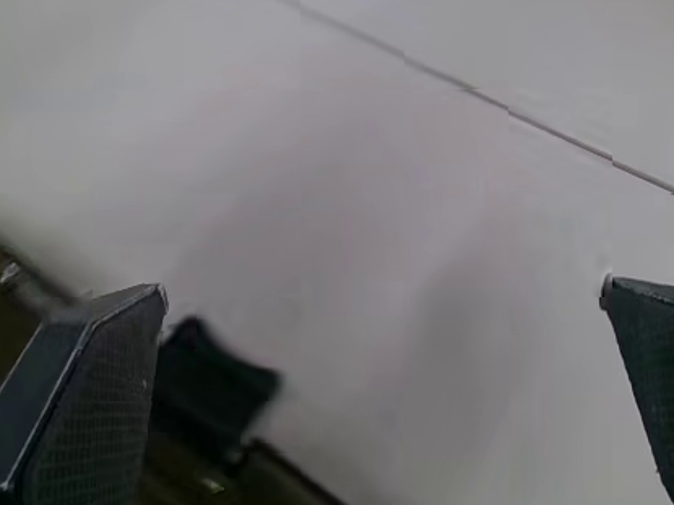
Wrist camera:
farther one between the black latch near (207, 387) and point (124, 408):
The black latch near (207, 387).
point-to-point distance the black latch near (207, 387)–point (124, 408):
91mm.
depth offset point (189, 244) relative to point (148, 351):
99mm.
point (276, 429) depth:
165mm.
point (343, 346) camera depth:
180mm.
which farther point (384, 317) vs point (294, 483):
Point (384, 317).
